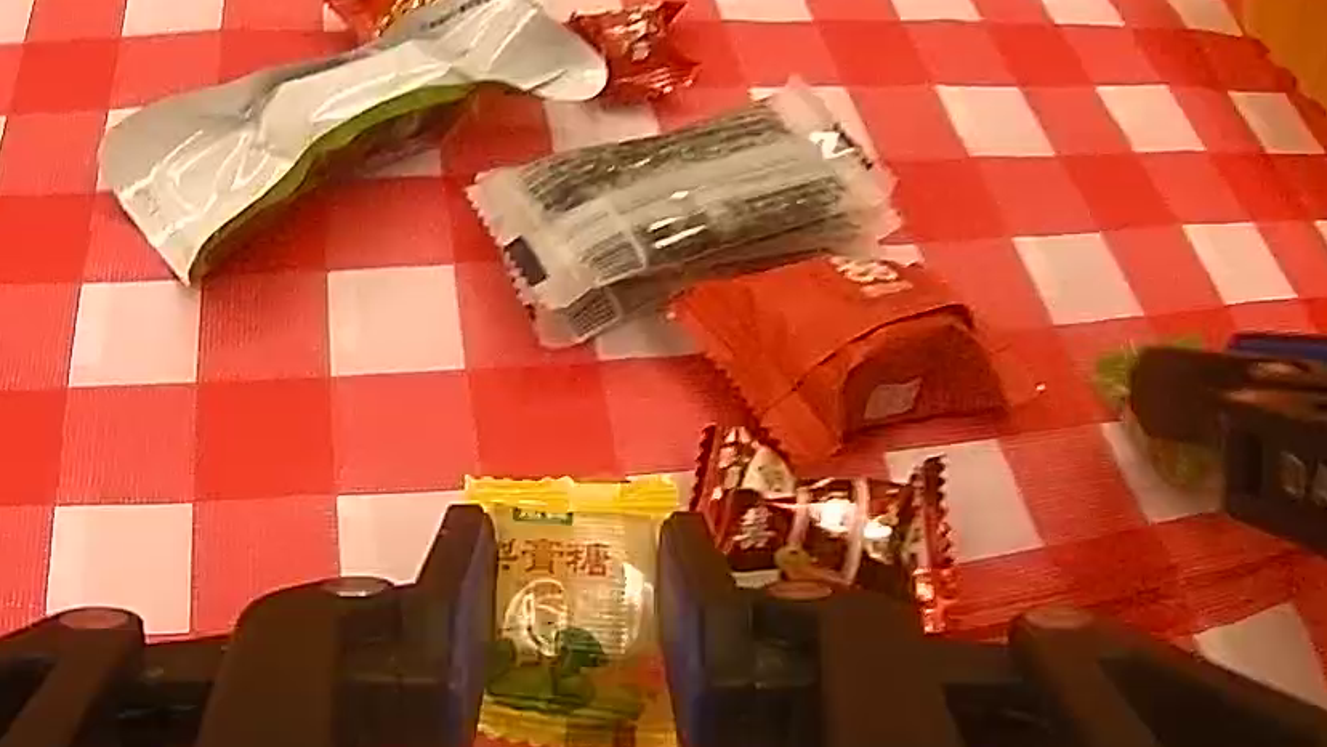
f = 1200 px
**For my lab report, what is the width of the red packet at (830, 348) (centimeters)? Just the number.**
3.6

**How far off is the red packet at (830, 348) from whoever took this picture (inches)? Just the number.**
8.8

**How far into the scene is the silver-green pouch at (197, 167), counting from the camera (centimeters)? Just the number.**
24.9

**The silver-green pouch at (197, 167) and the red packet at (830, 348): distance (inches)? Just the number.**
5.4

